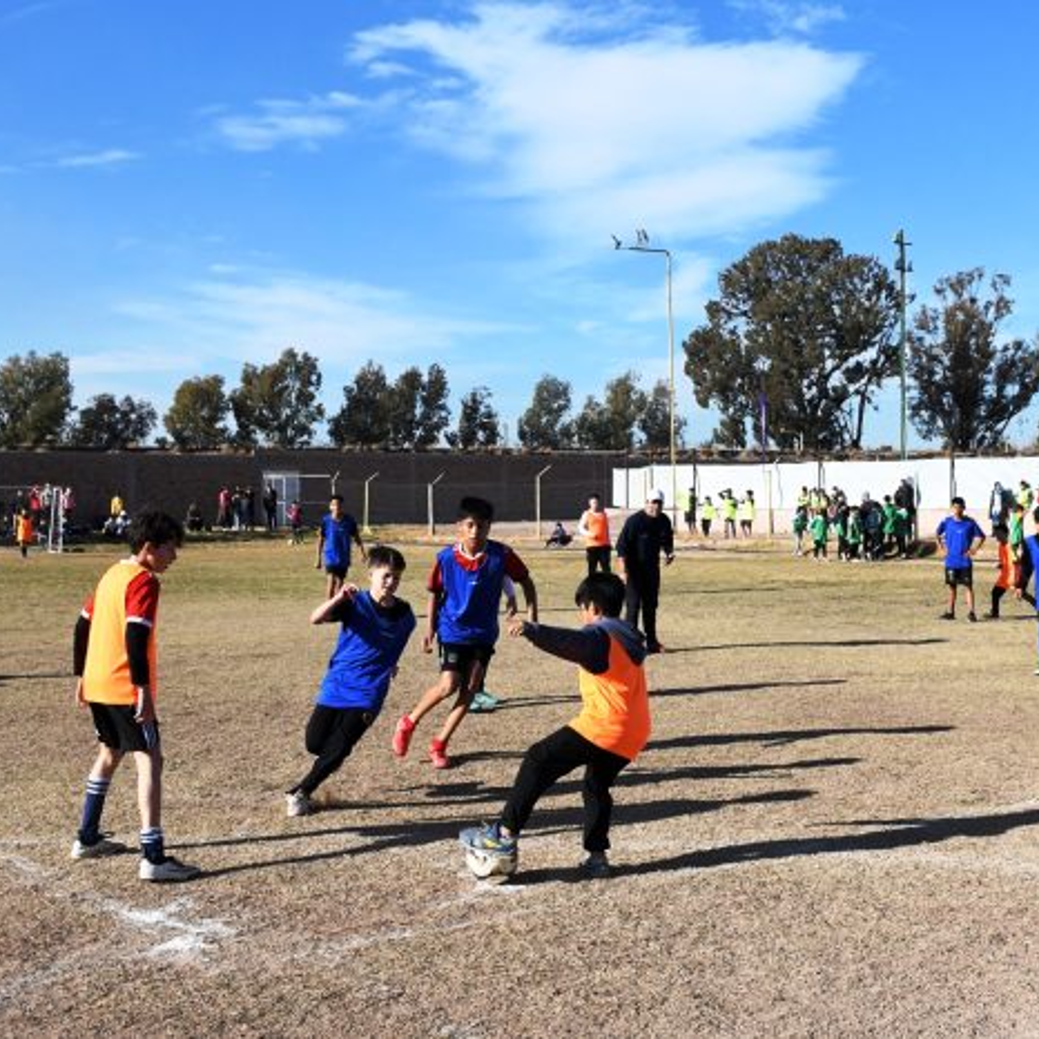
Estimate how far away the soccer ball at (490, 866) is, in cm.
628.5
